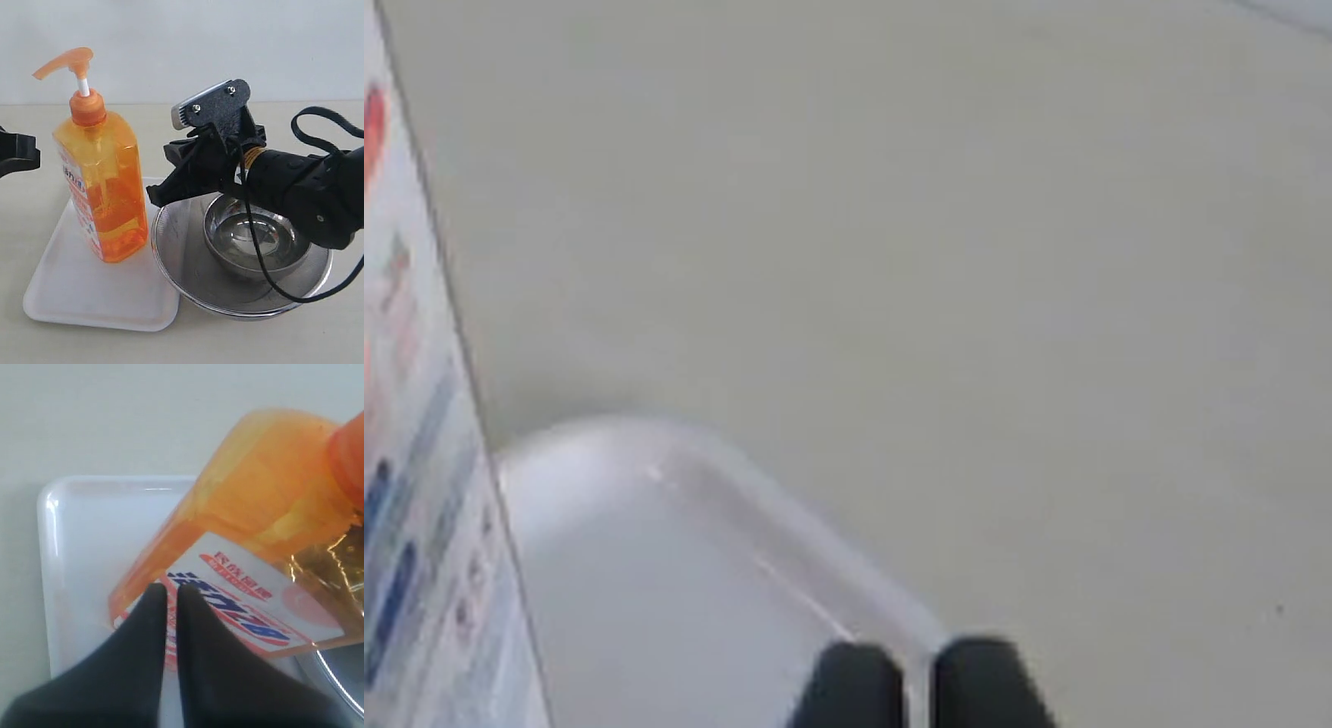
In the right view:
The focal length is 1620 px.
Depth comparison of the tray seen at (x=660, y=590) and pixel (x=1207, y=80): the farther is pixel (x=1207, y=80).
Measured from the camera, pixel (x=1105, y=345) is 15.1 inches away.
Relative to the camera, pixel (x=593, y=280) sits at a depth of 15.8 inches.
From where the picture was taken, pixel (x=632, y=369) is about 14.8 inches away.
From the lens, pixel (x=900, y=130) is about 17.8 inches away.
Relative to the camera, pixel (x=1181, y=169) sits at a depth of 17.3 inches.
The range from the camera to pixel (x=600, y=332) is 15.2 inches.
